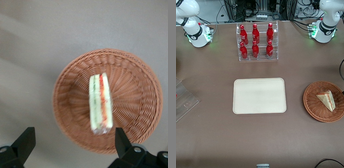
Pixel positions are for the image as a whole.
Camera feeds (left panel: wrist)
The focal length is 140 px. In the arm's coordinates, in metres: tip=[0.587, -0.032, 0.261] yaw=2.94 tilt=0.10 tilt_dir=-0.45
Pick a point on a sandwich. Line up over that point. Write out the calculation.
Sandwich: at (99, 103)
Where the gripper would land: (89, 92)
Gap right in the image ≈ 0.029 m
Gap up in the image ≈ -0.012 m
Image right, in the arm's axes = (cos(yaw), sin(yaw)) = (cos(2.94), sin(2.94)) = (-0.980, 0.200)
Image up, in the arm's axes = (-sin(yaw), cos(yaw)) = (-0.200, -0.980)
Move = gap right × image right + gap up × image up = 0.029 × (-0.980, 0.200) + (-0.012) × (-0.200, -0.980) = (-0.026, 0.018) m
Target = tip + move = (0.587, -0.032) + (-0.026, 0.018) = (0.561, -0.014) m
Length of the move = √((-0.026)² + 0.018²) = 0.032 m
Lined up before moving (within 0.02 m)? 0.032 ≥ 0.02, so no
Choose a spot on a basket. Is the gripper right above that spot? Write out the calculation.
Basket: at (137, 105)
Where the gripper would land: (89, 92)
Gap right in the image ≈ 0.139 m
Gap up in the image ≈ -0.039 m
Image right, in the arm's axes = (cos(yaw), sin(yaw)) = (cos(2.94), sin(2.94)) = (-0.980, 0.200)
Image up, in the arm's axes = (-sin(yaw), cos(yaw)) = (-0.200, -0.980)
Move = gap right × image right + gap up × image up = 0.139 × (-0.980, 0.200) + (-0.039) × (-0.200, -0.980) = (-0.128, 0.066) m
Target = tip + move = (0.587, -0.032) + (-0.128, 0.066) = (0.459, 0.034) m
Length of the move = √((-0.128)² + 0.066²) = 0.144 m
Lined up (within 0.02 m)? 0.144 ≥ 0.02, so no
